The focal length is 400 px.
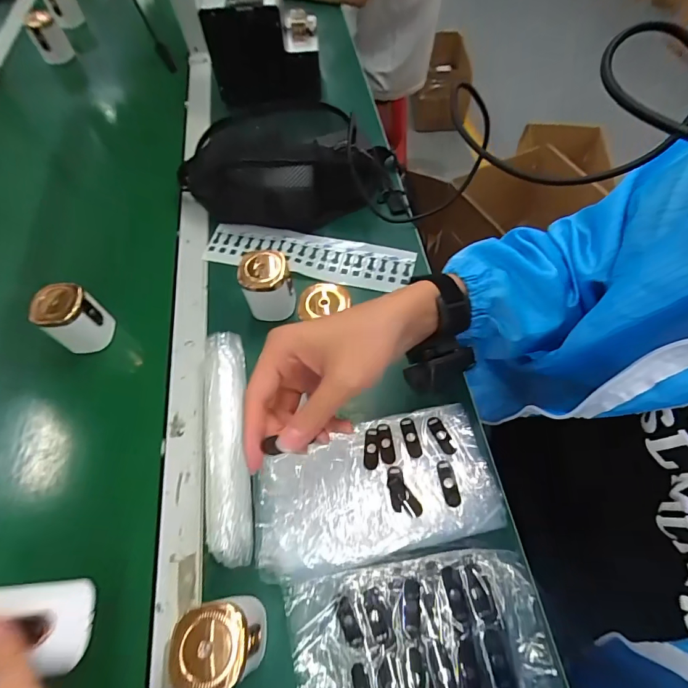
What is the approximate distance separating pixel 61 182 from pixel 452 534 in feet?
3.71

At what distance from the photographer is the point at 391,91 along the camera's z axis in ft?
4.07

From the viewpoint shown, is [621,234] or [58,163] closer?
[621,234]

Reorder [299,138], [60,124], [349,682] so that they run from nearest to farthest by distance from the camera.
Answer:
[349,682]
[299,138]
[60,124]

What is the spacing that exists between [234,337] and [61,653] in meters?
0.29

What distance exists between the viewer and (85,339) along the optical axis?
0.48m

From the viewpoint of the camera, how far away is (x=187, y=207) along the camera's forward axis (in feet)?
2.01

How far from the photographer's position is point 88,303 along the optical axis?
18.51 inches

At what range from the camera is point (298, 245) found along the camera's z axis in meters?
0.56

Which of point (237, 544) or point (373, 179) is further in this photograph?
point (373, 179)

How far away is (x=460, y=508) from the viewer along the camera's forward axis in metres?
0.36

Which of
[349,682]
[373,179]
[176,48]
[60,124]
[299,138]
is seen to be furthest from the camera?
[60,124]

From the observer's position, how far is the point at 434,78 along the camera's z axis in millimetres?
1689

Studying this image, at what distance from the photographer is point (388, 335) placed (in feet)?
0.97

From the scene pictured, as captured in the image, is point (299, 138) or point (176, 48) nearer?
point (299, 138)

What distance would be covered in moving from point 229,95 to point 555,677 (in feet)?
3.02

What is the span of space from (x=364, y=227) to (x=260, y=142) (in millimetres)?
217

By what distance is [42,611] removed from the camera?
0.27m

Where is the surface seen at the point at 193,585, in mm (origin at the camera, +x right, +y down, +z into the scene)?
(-139, 222, 366)

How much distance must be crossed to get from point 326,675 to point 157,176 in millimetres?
706

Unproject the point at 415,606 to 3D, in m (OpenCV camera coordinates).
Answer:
(0.060, 0.219, 0.333)

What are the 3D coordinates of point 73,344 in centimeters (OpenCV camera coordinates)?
(-32.4, 0.1, 47.7)

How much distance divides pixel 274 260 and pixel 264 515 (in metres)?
0.27
